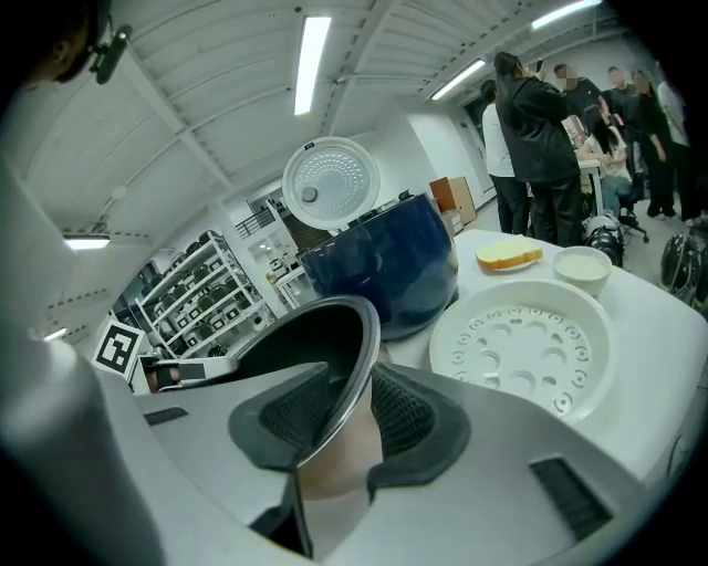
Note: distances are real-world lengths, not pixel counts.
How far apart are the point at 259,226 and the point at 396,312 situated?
554.9 centimetres

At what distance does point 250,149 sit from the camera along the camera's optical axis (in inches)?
79.58

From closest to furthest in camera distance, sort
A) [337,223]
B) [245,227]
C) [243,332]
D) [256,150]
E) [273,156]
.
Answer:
1. [337,223]
2. [256,150]
3. [273,156]
4. [243,332]
5. [245,227]

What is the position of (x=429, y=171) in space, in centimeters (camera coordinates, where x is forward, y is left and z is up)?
(257.8, -145.2, 197.7)

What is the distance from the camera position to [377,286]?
221 millimetres

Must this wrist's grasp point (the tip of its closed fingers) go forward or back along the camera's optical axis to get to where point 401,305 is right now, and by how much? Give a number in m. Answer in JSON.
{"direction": "forward", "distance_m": 0.121}

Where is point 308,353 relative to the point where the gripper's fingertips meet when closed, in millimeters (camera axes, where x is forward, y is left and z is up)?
(101, 49, -45)

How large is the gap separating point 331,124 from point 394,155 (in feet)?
4.835

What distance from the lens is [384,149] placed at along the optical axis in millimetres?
3092

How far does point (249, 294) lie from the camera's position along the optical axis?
7.641ft

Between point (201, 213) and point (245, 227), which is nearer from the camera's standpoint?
point (201, 213)

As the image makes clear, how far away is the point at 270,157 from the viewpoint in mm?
2471

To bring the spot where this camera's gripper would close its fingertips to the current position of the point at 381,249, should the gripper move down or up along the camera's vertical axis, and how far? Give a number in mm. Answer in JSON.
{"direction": "up", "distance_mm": 91}

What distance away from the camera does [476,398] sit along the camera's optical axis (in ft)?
0.176

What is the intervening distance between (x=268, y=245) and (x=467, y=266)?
537.3cm

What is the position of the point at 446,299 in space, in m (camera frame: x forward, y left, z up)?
(0.244, -0.153, -0.031)

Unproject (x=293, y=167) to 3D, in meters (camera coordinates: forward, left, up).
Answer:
(0.398, 0.157, 0.311)

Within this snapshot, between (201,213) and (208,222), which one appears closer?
(201,213)

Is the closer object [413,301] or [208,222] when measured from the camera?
[413,301]

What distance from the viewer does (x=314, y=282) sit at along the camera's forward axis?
269mm

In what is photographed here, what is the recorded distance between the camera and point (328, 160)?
405 millimetres

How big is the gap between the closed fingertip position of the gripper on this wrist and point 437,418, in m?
0.069

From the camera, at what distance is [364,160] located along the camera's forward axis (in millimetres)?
402

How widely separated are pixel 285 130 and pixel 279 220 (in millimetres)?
2987

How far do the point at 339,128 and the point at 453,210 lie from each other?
2.652 metres

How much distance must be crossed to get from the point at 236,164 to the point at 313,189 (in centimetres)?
300.2

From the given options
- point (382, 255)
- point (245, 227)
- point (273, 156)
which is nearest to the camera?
point (382, 255)
